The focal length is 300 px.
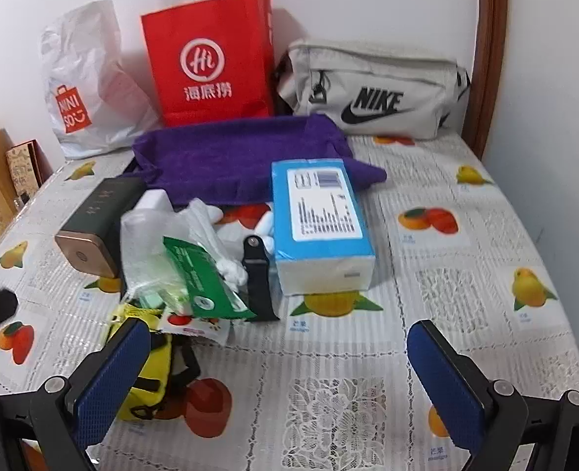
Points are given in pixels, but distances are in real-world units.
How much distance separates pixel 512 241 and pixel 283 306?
1.056 feet

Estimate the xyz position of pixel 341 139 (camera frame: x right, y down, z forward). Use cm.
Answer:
(8.4, -15.4, 46.8)

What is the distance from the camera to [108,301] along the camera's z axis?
11.37 inches

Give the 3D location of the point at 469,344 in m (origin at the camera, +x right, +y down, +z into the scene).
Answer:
(0.172, 0.103, 0.239)

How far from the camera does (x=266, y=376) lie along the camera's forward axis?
0.235 m

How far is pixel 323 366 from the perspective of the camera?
239 millimetres

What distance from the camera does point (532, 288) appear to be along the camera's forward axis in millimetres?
275

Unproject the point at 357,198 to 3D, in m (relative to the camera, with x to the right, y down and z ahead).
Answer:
(0.094, -0.051, 0.407)

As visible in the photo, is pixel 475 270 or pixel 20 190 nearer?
pixel 475 270

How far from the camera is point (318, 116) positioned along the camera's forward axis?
1.651ft

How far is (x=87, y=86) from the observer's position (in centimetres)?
42.1

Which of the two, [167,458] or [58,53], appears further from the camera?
[58,53]

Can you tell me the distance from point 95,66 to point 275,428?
0.611 meters

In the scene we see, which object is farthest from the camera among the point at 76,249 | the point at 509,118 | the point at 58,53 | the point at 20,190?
the point at 20,190

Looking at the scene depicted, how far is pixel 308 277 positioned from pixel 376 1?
0.595 metres

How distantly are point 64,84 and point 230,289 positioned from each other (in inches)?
20.77

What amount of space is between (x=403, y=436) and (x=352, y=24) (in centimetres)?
69.4

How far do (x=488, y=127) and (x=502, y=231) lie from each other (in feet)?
1.334

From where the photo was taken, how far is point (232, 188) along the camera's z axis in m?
0.386

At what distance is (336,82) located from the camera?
492 millimetres

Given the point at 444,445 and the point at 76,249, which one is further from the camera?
the point at 76,249

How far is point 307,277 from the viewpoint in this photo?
27.5cm

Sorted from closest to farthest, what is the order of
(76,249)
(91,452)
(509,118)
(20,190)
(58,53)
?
1. (91,452)
2. (76,249)
3. (58,53)
4. (509,118)
5. (20,190)
